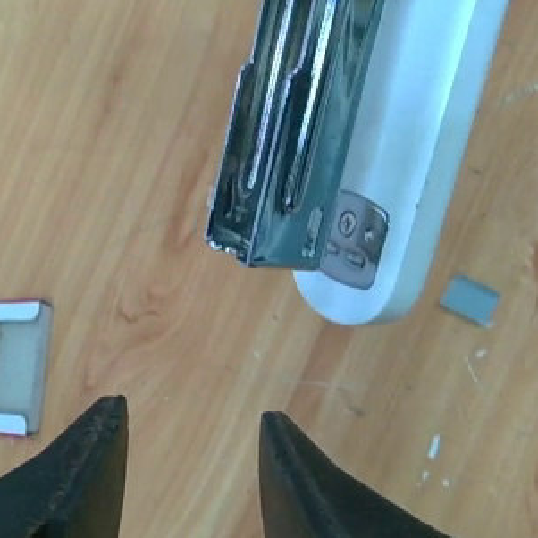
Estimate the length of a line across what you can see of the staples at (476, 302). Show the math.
Actual size ≈ 2.0 cm
Opposite edges: (445, 287), (494, 312)
Apparent size = √((494 − 445)² + (312 − 287)²) = 55 px
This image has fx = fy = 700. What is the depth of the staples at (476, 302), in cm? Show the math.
Distance = focal length × actual size ÷ apparent size = 700 × 2.0 ÷ 55 = 25.5 cm
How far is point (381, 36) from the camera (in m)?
0.107
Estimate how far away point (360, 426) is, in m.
0.273
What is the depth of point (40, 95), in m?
0.408
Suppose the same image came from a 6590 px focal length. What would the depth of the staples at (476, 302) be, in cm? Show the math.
Distance = focal length × actual size ÷ apparent size = 6590 × 2.0 ÷ 55 = 239.6 cm
